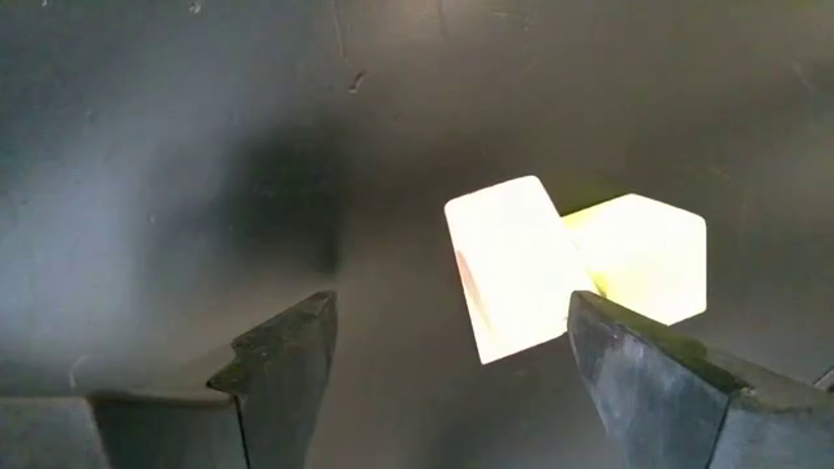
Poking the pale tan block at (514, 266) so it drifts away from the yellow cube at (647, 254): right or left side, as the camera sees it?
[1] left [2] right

2

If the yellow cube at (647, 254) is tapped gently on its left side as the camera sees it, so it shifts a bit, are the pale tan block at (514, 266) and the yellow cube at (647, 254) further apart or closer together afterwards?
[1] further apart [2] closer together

1

